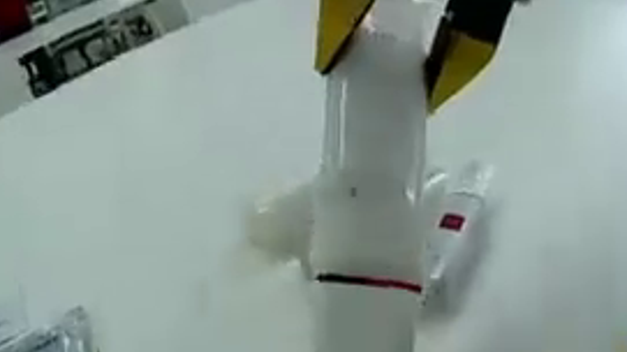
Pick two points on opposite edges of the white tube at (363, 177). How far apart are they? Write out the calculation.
True size: about 4.0 cm
Edge pixels: (320, 176), (422, 180)
Apparent size = sqrt((422 - 320)^2 + (180 - 176)^2) = 102 px
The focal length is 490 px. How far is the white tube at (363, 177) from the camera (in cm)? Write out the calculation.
Depth = focal length * true size / apparent size = 490 * 4.0 / 102 = 19.2 cm
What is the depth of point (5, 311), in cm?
37.9
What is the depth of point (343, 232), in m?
0.18
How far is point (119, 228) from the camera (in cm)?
45.2
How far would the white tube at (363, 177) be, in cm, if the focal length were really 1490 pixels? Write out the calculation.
Depth = focal length * true size / apparent size = 1490 * 4.0 / 102 = 58.4 cm
